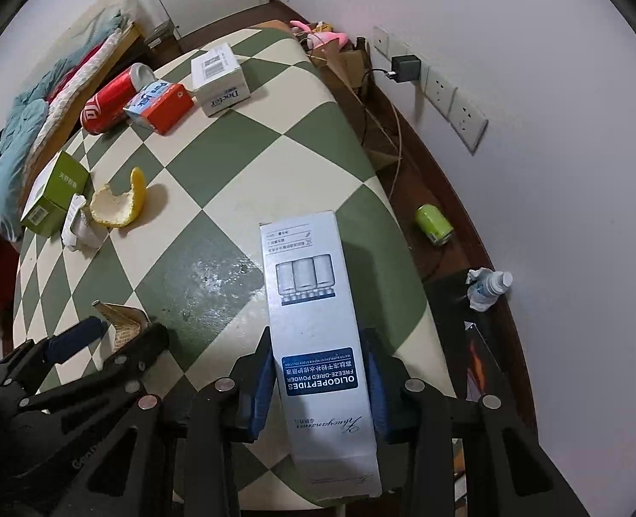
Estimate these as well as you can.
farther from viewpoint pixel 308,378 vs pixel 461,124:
Pixel 461,124.
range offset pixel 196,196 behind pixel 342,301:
8 cm.
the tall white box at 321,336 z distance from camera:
9 cm.
